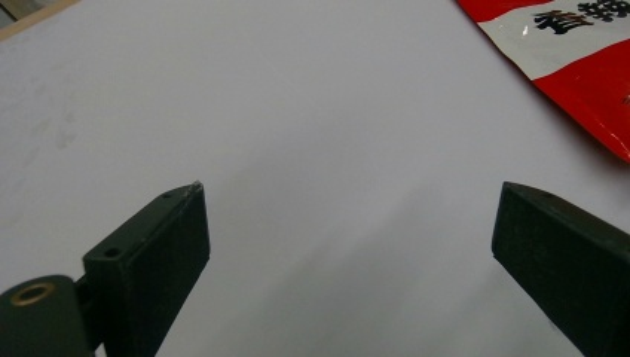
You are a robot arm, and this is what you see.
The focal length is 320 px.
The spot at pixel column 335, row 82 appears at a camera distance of 0.20 m.
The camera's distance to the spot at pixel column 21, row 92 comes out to 0.25 m.
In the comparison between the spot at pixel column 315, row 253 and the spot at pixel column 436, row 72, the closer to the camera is the spot at pixel column 315, row 253.
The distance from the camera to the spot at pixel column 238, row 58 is 0.23 m.
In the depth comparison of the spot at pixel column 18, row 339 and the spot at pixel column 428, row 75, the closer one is the spot at pixel column 18, row 339.
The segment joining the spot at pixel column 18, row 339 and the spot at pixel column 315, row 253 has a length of 0.10 m.
